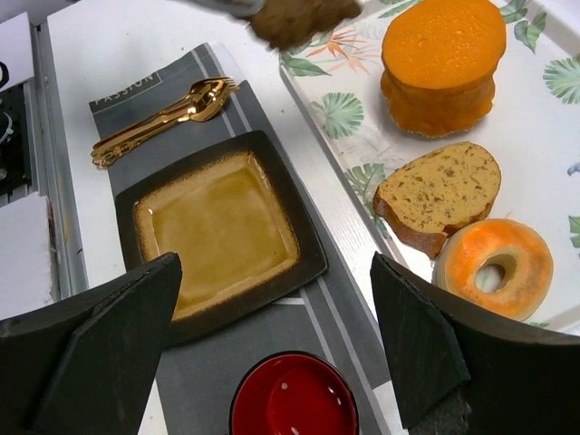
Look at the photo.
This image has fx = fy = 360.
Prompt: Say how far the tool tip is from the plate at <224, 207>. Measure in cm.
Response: Approx. 26.1 centimeters

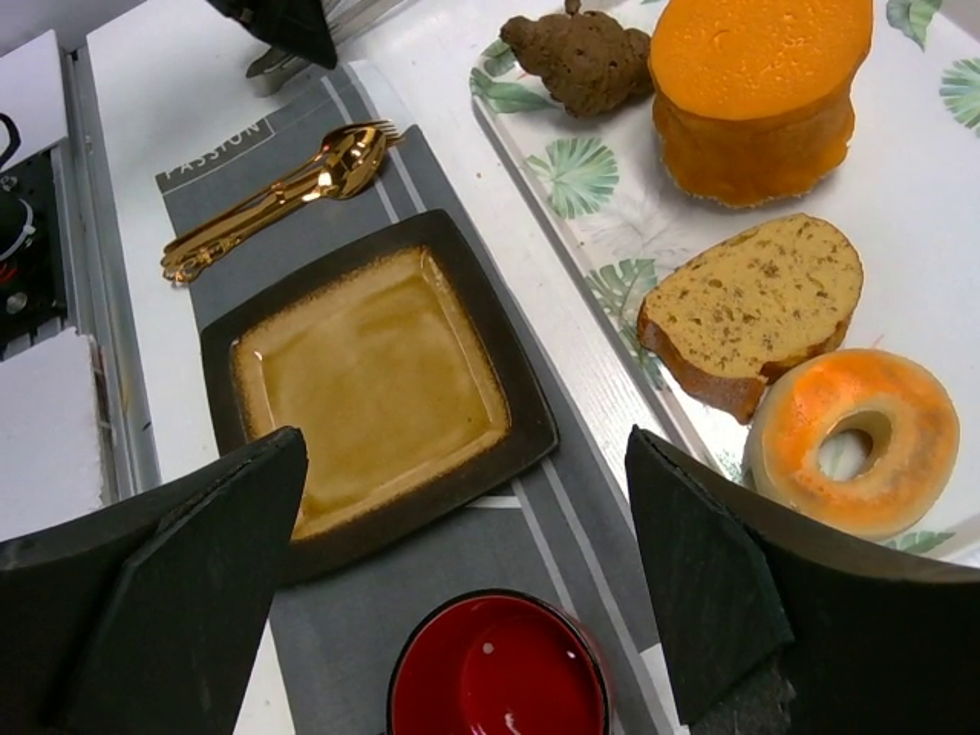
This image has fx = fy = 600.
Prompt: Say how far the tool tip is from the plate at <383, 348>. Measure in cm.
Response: Approx. 25.5 centimeters

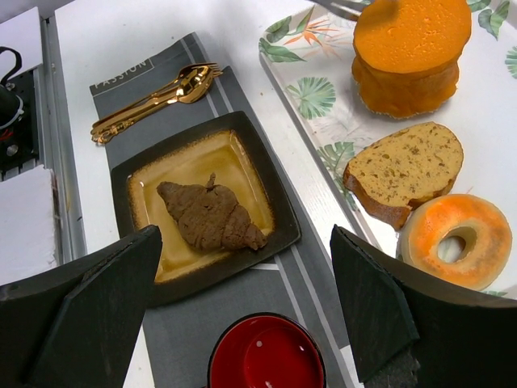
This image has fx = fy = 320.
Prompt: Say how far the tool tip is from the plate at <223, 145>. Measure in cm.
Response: Approx. 27.1 centimeters

